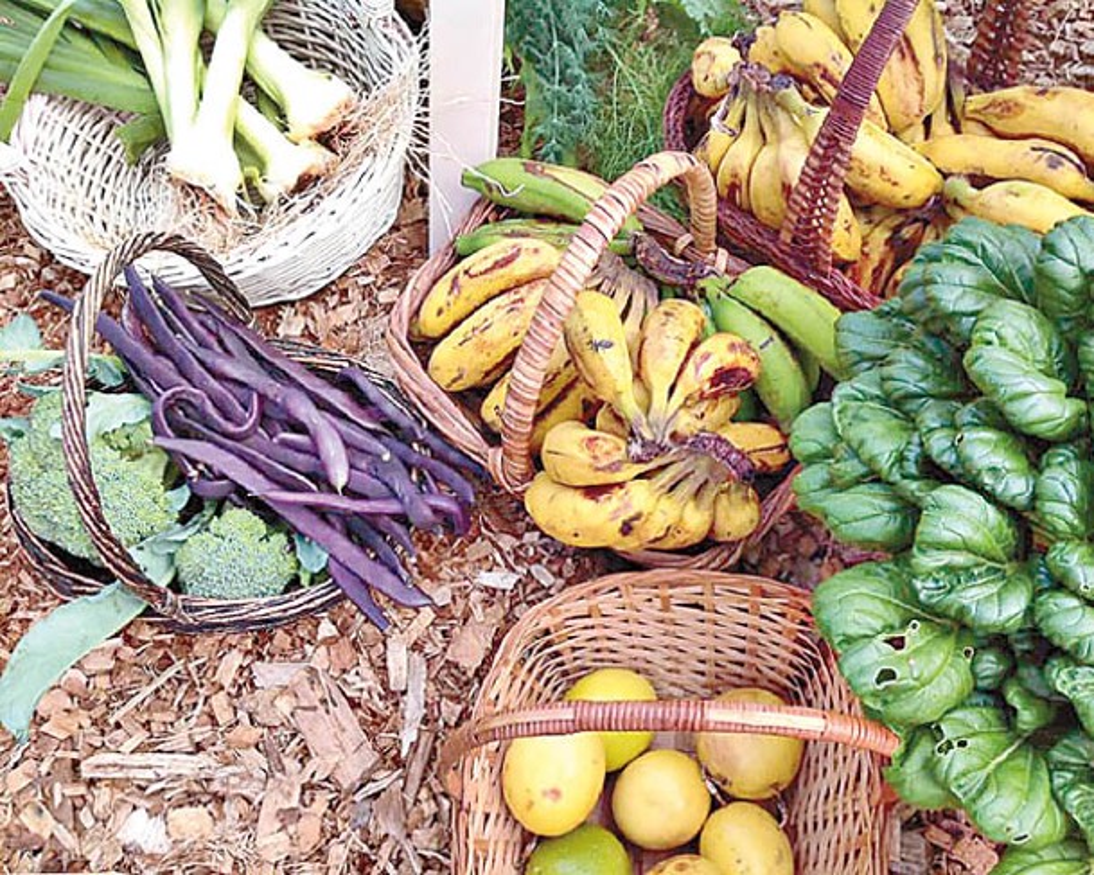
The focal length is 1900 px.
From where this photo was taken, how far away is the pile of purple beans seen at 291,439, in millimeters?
1427 millimeters
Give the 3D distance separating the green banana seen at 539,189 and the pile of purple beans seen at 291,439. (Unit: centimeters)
29.0 centimeters
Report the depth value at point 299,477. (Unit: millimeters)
1416 millimeters
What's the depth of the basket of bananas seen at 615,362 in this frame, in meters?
1.349 meters
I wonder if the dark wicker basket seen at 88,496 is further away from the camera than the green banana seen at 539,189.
no
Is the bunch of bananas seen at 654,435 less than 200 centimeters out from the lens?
yes
